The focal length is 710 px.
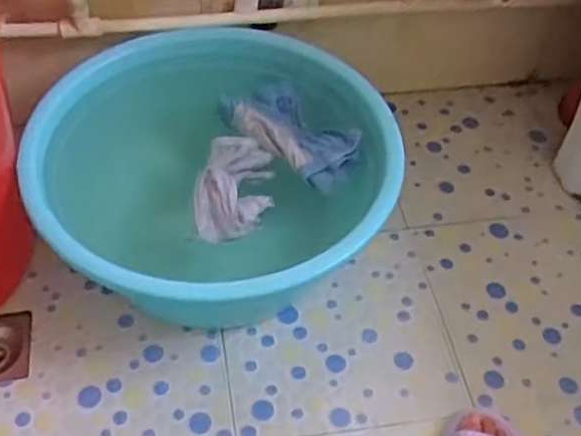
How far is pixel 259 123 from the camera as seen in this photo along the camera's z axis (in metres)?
0.938

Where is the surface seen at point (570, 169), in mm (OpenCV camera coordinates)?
(419, -72, 1070)

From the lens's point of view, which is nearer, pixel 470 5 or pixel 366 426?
pixel 366 426

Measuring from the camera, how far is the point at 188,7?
1.027 metres

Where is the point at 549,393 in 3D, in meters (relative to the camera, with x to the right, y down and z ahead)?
(0.328, 0.222, 0.905)

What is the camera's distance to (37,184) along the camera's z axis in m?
0.839

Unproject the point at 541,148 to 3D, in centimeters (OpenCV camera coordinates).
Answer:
(39.7, -10.9, 113.1)

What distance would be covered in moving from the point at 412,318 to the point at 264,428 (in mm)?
247

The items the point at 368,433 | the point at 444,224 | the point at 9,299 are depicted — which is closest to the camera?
the point at 368,433

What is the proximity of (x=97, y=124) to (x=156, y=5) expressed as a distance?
0.218 m

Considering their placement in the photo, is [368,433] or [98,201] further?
[98,201]

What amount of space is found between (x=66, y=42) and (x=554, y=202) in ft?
2.490

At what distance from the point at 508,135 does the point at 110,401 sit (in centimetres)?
71.4

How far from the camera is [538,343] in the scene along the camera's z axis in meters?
0.946

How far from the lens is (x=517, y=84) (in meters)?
1.152

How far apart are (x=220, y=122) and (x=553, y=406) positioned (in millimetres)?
568

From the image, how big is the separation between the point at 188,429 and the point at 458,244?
18.27 inches

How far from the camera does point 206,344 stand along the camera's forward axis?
2.995 ft

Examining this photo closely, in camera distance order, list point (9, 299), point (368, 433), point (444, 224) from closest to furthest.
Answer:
1. point (368, 433)
2. point (9, 299)
3. point (444, 224)

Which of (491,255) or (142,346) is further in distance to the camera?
(491,255)

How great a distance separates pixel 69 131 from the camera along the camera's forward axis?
35.77 inches

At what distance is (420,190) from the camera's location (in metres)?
1.100

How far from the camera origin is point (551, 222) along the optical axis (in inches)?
41.62
